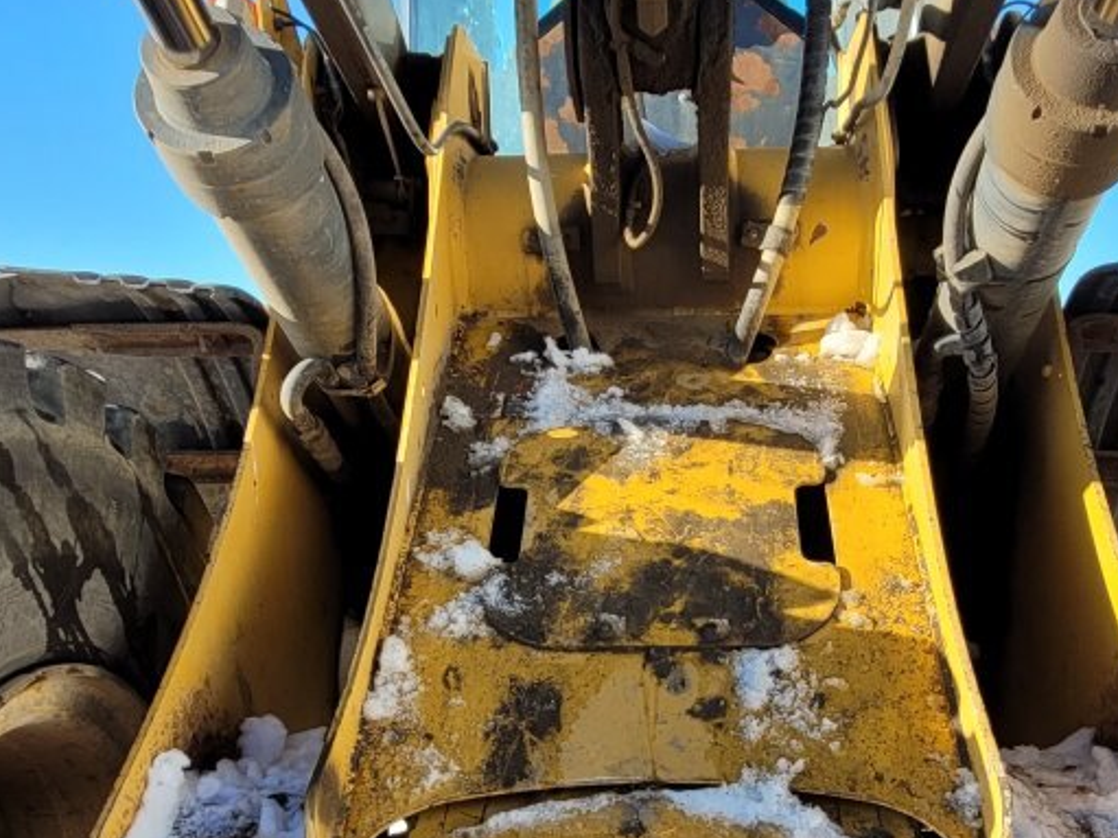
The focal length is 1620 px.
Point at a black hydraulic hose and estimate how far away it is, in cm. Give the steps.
Pixel: (965, 298)
Edges: (970, 136), (974, 451)
Apparent span = √((974 − 970)² + (451 − 136)²) = 315 px
Physical span ≈ 36.0 cm
Distance from the camera = focal length × physical span / apparent span = 1620 × 36.0 / 315 = 185.1 cm
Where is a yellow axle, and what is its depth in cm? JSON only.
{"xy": [677, 731], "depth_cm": 164.2}
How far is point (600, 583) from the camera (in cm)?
174.4
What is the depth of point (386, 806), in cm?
161.3
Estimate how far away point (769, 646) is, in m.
1.69
